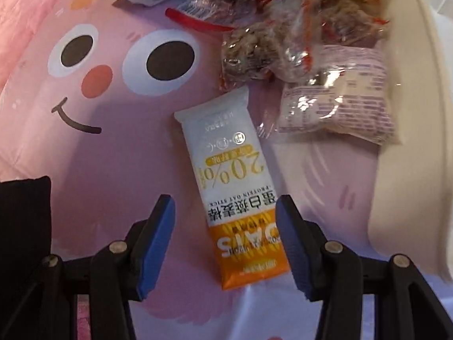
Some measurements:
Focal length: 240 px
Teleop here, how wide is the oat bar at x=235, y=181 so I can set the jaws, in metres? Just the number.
0.043
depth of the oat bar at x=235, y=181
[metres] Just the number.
0.140
